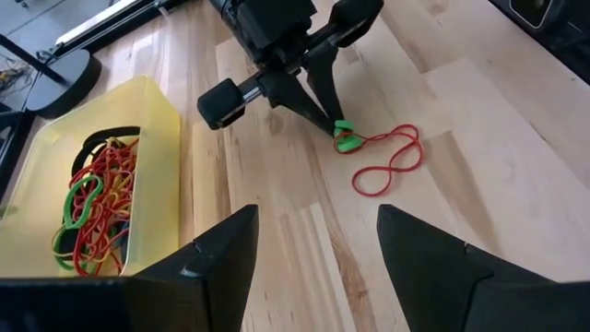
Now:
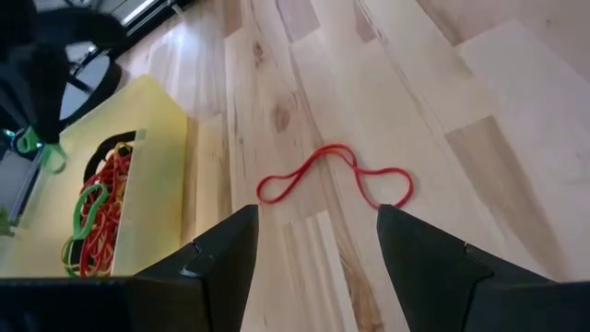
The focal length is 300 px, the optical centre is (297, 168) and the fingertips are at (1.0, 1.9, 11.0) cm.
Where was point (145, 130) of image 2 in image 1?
[139, 127]
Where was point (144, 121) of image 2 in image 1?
[138, 118]
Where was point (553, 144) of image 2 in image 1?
[493, 154]
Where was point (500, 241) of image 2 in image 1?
[456, 226]
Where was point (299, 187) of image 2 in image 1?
[293, 183]
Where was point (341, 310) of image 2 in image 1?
[332, 283]
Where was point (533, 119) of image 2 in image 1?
[479, 135]
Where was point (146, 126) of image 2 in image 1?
[139, 123]
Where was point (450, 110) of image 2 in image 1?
[419, 124]
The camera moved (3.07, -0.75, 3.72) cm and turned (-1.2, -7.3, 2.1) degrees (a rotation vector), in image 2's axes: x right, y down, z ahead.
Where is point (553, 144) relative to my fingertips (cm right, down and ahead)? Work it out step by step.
Match in image 1: (493, 154)
Lens distortion: small
Corrected for the turn = (493, 154) rotated by (1.2, 7.3, -2.1) degrees = (552, 137)
Shift in y = 137 - 144 = -7 px, too small to triangulate
Depth ≈ 16.4 cm
Right of the camera ≈ 14.2 cm
Down from the camera ≈ -1.4 cm
Offset = (right, down, depth) - fingertips = (14.2, -1.4, 16.4) - (1.0, 1.9, 11.0) = (13.2, -3.3, 5.4) cm
Between the fingers? no
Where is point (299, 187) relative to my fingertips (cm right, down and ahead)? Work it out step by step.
Match in image 1: (293, 183)
Lens distortion: small
Corrected for the turn = (293, 183) rotated by (1.2, 7.3, -2.1) degrees = (332, 176)
Shift in x = 332 - 299 = 33 px
Pixels from centre = 332 - 297 = 35 px
Depth = (focal length * move right - pixels from centre * move ahead) / shift = (300 * 3.07 - 35 * 3.72) / 33 = (921 - 130.2) / 33 = 790.8 / 33 = 24.0 cm
Right of the camera = (x - centre x) * depth / focal length = (299 - 297) * 24.0 / 300 = 0.2 cm
Down from the camera = (y - centre y) * depth / focal length = (187 - 168) * 24.0 / 300 = 1.5 cm
Offset = (right, down, depth) - fingertips = (0.2, 1.5, 24.0) - (1.0, 1.9, 11.0) = (-0.8, -0.4, 13.0) cm
Between the fingers? no
